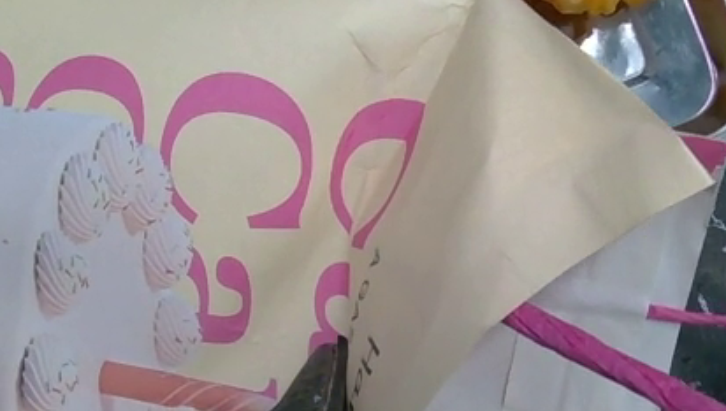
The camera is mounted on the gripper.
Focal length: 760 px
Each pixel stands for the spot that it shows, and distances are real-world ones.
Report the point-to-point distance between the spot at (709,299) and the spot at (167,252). 23.8 cm
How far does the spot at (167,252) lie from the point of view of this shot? 16.3 cm
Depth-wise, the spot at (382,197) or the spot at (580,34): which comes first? the spot at (382,197)
